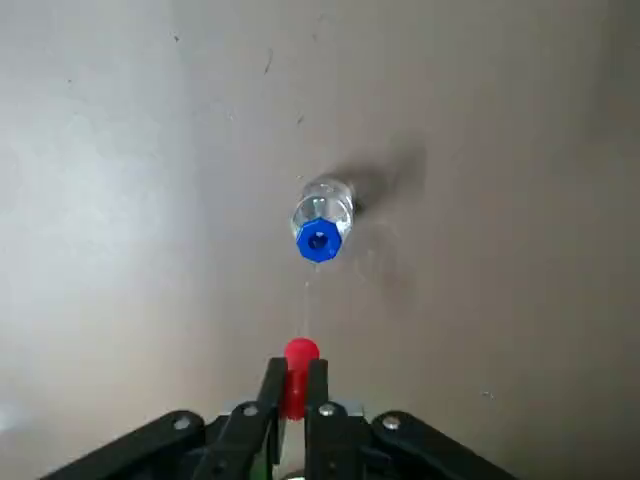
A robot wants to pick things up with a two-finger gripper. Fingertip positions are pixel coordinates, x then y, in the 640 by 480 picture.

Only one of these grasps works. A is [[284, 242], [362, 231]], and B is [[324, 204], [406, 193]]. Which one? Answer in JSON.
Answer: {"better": "A", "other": "finger_hits_object"}

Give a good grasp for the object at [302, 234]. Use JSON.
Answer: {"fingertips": [[288, 221], [356, 231]]}

